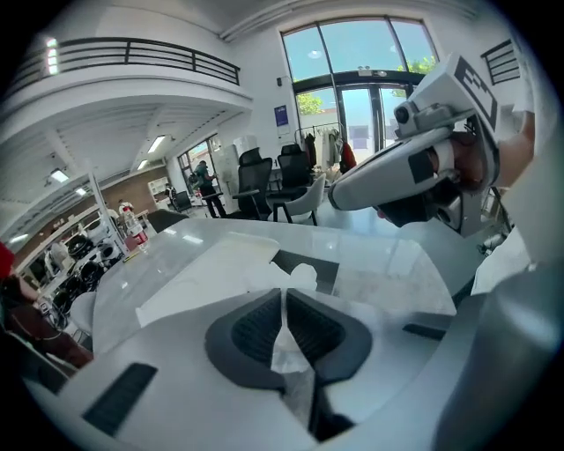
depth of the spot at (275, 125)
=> Approx. 8.8 feet.
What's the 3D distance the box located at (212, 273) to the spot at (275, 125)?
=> Approx. 11.3 feet.
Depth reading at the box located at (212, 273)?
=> Approx. 0.7 feet.
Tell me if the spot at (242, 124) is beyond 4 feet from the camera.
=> Yep.
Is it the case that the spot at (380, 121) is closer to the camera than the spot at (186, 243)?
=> Nope.
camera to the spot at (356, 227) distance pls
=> Approx. 5.3 feet.
